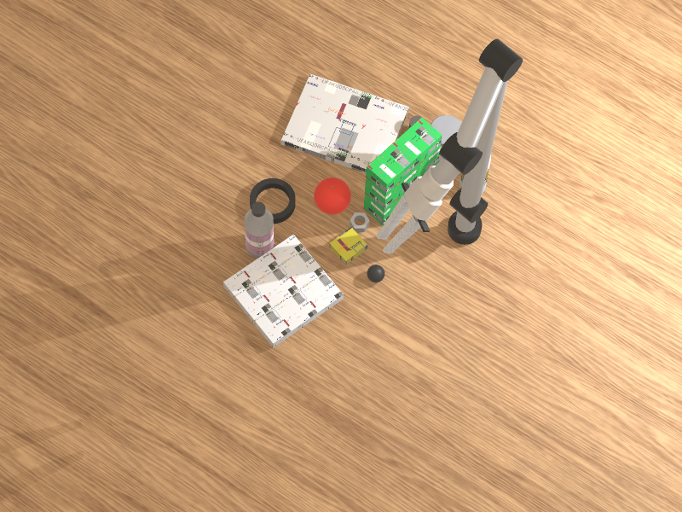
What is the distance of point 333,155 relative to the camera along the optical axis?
455.6cm

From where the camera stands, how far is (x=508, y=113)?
4637mm

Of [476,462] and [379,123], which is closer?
[476,462]

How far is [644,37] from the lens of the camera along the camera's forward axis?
472.7cm

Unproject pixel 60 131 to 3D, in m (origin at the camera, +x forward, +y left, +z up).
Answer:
(4.593, 0.638, 0.282)

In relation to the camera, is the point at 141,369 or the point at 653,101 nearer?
the point at 141,369

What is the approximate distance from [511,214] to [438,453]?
59.1cm

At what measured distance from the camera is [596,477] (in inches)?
168.34

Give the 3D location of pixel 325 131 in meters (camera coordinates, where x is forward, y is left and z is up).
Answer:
(4.580, 0.036, 0.281)

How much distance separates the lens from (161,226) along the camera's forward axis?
14.761ft

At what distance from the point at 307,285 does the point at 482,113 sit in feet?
2.401

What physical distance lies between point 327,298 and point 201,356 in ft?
0.991

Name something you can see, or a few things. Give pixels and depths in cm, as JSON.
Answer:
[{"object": "ball", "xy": [375, 273], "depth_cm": 442.0}]

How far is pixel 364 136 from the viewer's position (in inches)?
180.20

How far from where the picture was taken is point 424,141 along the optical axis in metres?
4.368

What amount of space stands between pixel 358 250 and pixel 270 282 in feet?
0.682

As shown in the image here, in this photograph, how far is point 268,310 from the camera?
4393 mm
